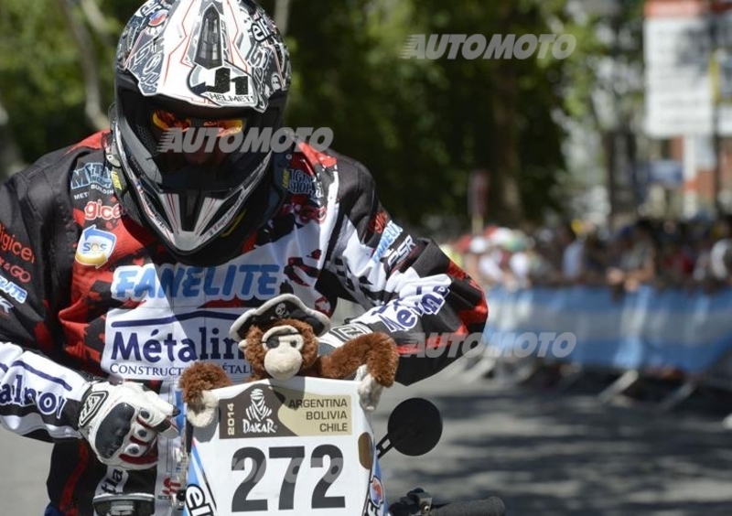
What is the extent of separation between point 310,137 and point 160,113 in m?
6.33

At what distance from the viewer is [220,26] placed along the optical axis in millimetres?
6473

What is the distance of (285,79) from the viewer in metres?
6.66

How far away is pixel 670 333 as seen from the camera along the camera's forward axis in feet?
89.7

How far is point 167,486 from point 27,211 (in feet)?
2.14

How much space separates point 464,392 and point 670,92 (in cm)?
465

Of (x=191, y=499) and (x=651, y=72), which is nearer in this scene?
(x=191, y=499)

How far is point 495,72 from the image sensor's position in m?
63.2

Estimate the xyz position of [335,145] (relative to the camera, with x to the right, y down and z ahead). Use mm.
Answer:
(-671, -2453, 69187)

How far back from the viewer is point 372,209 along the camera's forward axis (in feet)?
23.2

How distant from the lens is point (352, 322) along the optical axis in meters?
6.51

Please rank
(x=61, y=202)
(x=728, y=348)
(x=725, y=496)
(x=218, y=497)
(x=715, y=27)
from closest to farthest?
(x=218, y=497), (x=61, y=202), (x=725, y=496), (x=728, y=348), (x=715, y=27)

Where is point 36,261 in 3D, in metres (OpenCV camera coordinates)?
(-0.69, 0.01, 6.64)

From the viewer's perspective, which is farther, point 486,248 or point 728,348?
point 486,248

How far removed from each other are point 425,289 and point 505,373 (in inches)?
1108

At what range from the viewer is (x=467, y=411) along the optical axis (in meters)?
28.2

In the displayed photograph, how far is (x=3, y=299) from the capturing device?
21.5 feet

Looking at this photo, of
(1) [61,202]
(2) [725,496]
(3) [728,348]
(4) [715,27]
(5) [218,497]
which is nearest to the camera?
(5) [218,497]

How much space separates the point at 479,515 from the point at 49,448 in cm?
1664

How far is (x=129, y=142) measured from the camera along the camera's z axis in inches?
255

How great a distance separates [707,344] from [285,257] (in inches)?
766

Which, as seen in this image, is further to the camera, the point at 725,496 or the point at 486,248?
the point at 486,248

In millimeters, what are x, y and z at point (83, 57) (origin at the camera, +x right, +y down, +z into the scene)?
(-3928, -2795, 44000)
